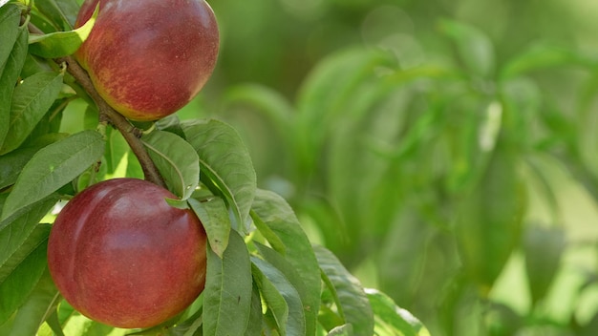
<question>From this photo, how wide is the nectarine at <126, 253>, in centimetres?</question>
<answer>6.6 cm</answer>
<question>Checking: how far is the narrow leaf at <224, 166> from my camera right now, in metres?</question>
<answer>0.610 m</answer>
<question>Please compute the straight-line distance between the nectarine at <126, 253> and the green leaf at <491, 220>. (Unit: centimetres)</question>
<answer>45.0 cm</answer>
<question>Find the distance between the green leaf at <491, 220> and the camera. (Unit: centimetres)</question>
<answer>97.9 cm</answer>
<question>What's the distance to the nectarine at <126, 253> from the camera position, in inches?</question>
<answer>22.7 in</answer>
